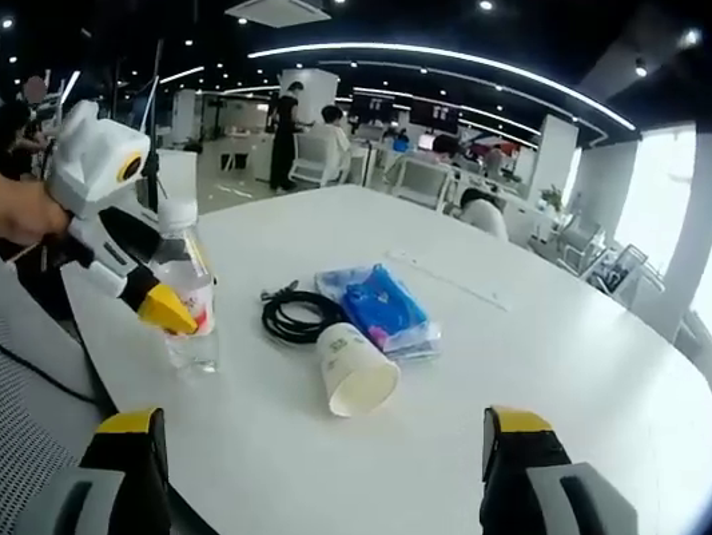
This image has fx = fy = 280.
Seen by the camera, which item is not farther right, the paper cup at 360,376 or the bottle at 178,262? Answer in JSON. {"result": "the bottle"}
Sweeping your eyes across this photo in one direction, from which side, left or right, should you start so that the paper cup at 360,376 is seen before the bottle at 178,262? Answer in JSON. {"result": "right"}
